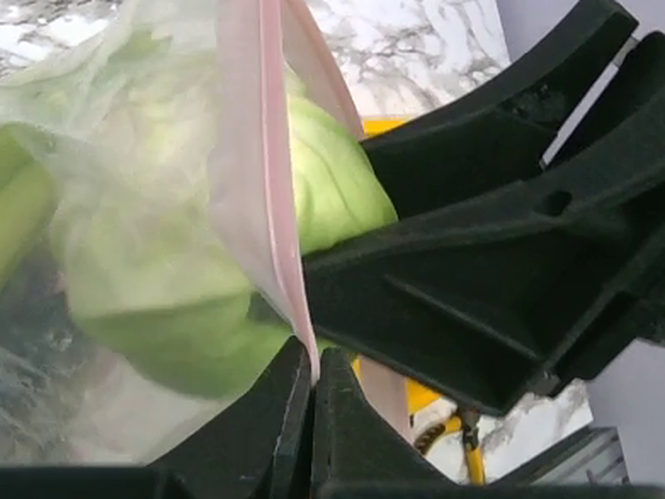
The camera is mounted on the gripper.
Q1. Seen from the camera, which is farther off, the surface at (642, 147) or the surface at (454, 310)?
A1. the surface at (454, 310)

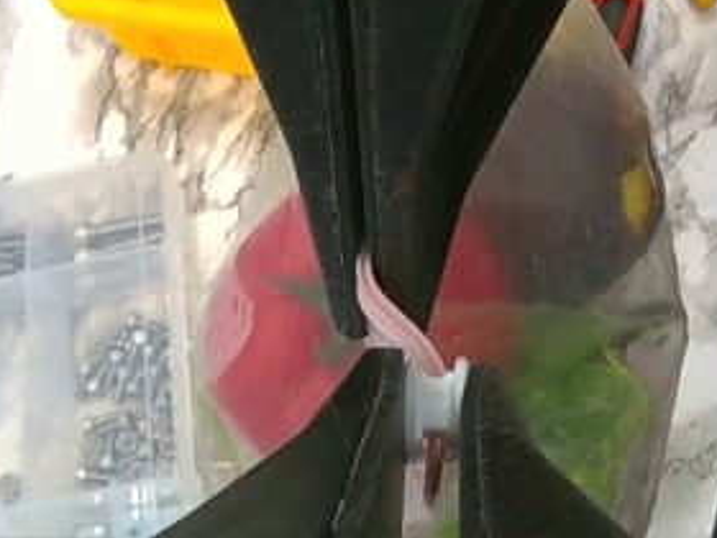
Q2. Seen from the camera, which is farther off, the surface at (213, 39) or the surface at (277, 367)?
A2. the surface at (213, 39)

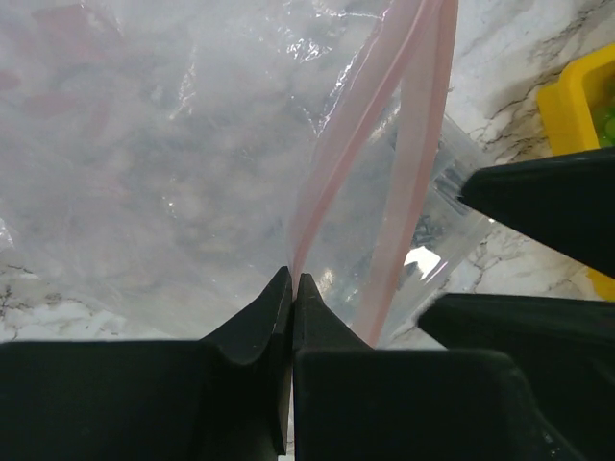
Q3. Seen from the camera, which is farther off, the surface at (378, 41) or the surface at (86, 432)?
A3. the surface at (378, 41)

